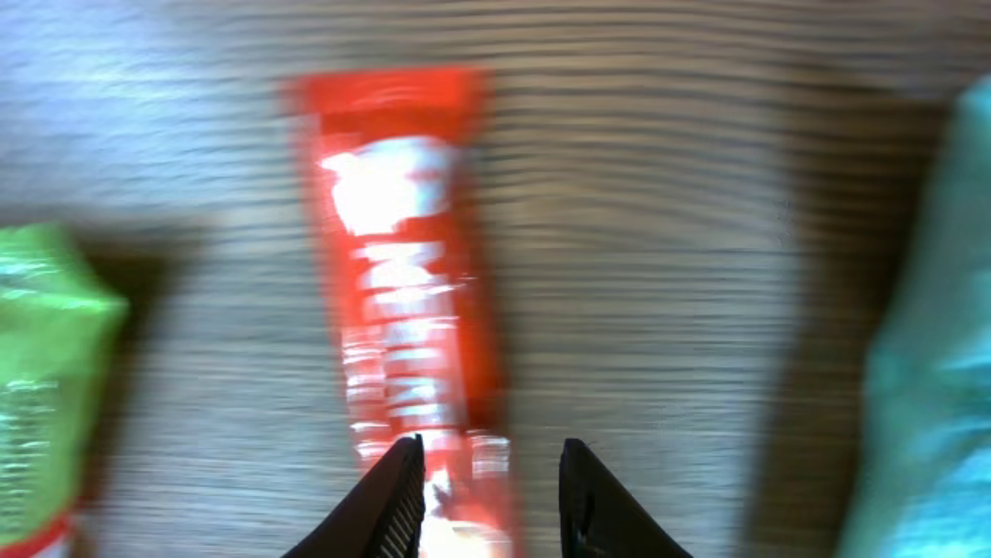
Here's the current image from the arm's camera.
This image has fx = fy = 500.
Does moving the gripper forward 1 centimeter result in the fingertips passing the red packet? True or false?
False.
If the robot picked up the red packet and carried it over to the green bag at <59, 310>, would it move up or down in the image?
Down.
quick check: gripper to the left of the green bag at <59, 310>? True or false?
False.
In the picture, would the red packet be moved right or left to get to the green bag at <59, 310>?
Left.
